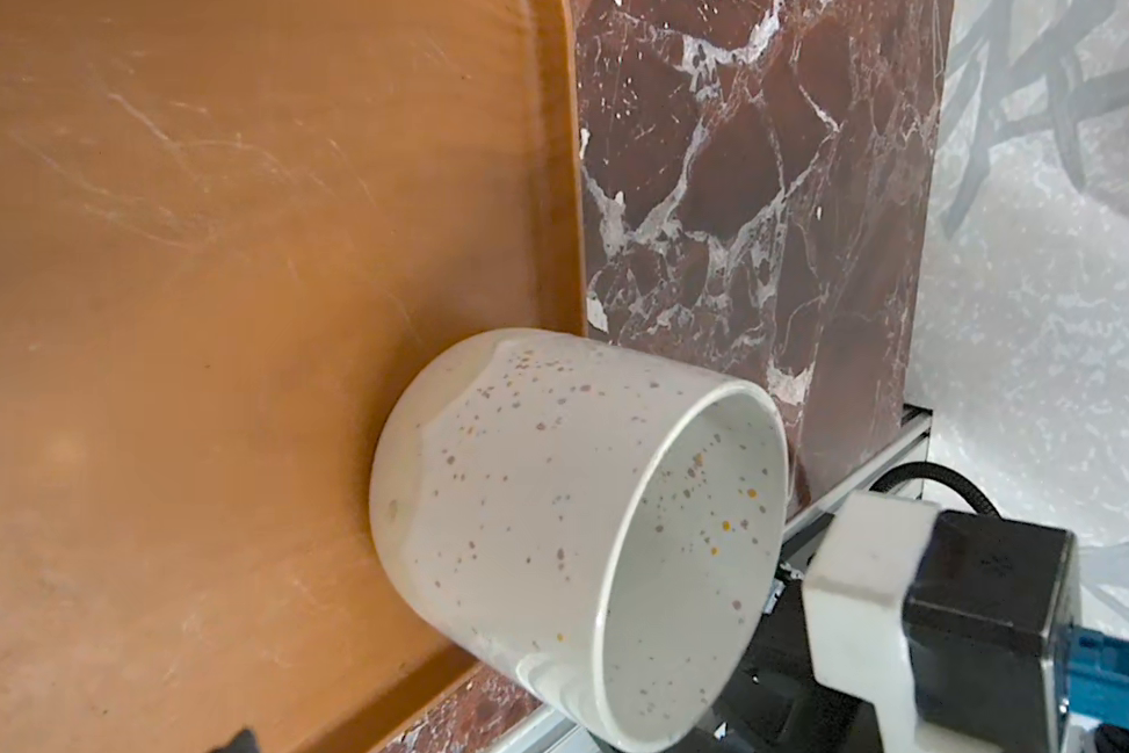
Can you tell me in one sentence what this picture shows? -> A speckled off-white cup sits on a scratched orange-brown tray, with a reddish-brown marbled surface and some black and white equipment beside it.
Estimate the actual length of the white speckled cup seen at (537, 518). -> 116 mm.
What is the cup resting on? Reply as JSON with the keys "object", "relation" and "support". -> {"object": "cup", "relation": "on", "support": "orange-brown tray"}
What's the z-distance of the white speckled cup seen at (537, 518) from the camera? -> 170 mm.
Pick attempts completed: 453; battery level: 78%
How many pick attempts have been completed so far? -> 453 pick attempts have been completed.
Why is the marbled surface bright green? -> The marbled surface is not green; it is reddish-brown with pale veins.
